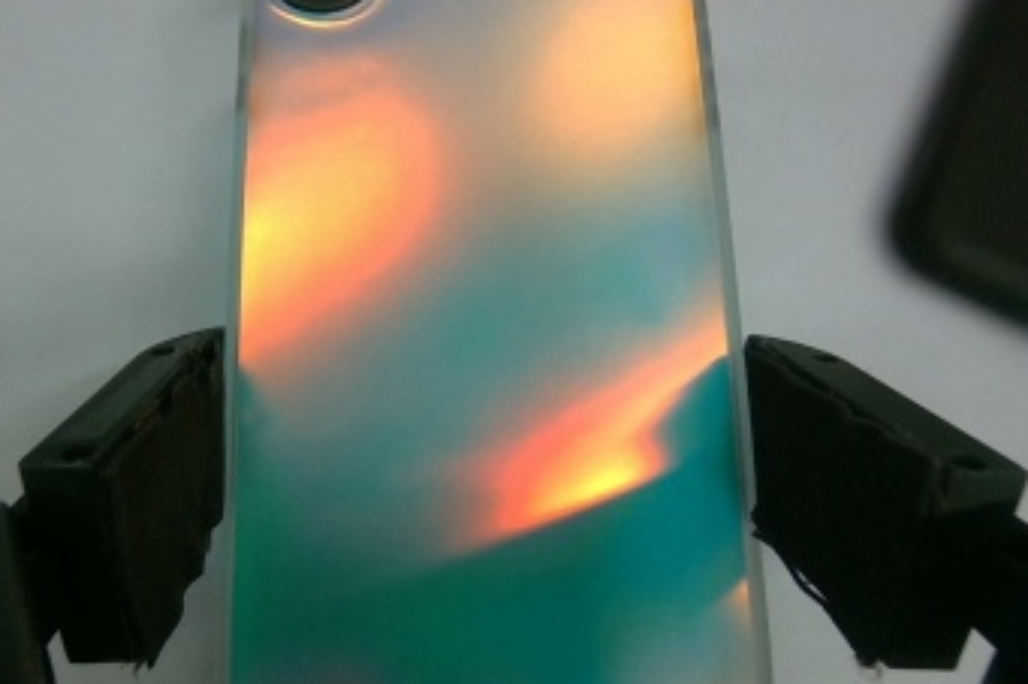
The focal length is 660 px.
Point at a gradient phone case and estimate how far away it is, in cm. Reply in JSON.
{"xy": [495, 549], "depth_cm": 8.0}
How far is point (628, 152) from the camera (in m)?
0.086
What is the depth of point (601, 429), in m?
0.081
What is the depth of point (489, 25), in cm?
8.8
